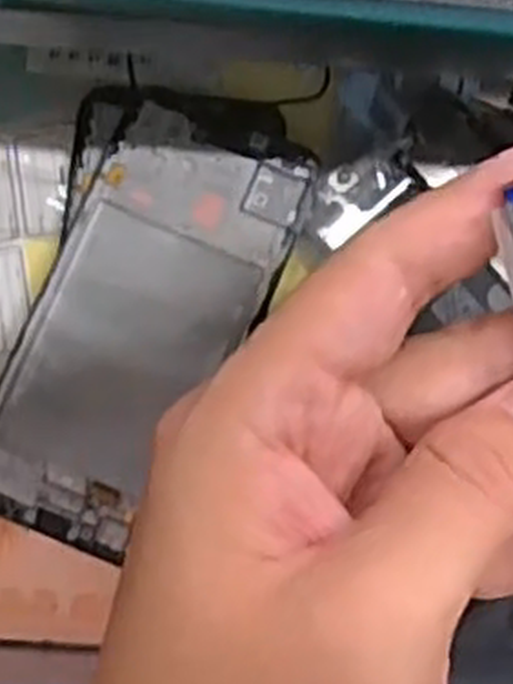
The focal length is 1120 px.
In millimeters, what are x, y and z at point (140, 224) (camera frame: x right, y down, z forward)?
(-40, -41, 394)

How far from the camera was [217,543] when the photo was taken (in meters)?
0.197

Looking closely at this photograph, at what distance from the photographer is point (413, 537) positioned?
0.190 meters

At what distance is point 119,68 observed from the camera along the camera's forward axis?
406 mm

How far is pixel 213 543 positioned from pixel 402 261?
2.47 inches

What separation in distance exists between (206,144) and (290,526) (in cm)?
21.8

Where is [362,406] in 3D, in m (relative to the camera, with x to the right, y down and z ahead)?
(0.021, 0.012, 0.217)

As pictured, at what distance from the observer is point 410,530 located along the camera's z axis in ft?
0.625

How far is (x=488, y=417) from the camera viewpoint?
0.210 metres

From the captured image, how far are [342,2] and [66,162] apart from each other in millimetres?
184

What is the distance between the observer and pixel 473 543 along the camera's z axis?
193 mm

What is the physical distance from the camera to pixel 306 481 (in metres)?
0.206

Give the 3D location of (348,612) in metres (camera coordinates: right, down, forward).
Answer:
(0.015, 0.043, 0.184)

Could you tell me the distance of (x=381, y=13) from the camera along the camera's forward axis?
0.830ft

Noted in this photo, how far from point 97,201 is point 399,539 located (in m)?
0.234

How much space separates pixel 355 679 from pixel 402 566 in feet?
0.062

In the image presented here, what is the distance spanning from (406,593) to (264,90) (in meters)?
0.257

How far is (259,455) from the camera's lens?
0.204 m
